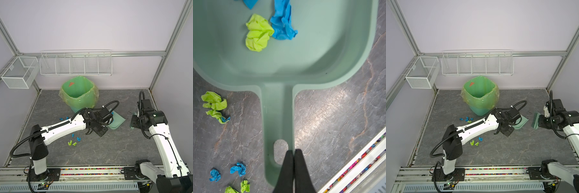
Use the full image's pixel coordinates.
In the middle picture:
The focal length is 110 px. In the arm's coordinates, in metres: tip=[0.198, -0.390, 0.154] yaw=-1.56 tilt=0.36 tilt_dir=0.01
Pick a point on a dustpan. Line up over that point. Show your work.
Dustpan: pixel (302, 58)
Where the gripper would land: (290, 112)
Error right in the picture ≈ 0.013 m
Error up in the picture ≈ 0.084 m
Picture right, in the arm's axes = (cos(yaw), sin(yaw)) = (cos(-1.56), sin(-1.56)) = (0.011, -1.000)
Picture up, in the arm's axes = (-sin(yaw), cos(yaw)) = (1.000, 0.011)
Move = error right · picture right + error up · picture up = 0.013 · (0.011, -1.000) + 0.084 · (1.000, 0.011) = (0.084, -0.012) m
Target = tip + move = (0.198, -0.390) + (0.084, -0.012) = (0.282, -0.402) m
Distance to move = √(0.084² + (-0.012)²) = 0.085 m
Lined up before the move (within 0.02 m)? 0.085 ≥ 0.02, so no
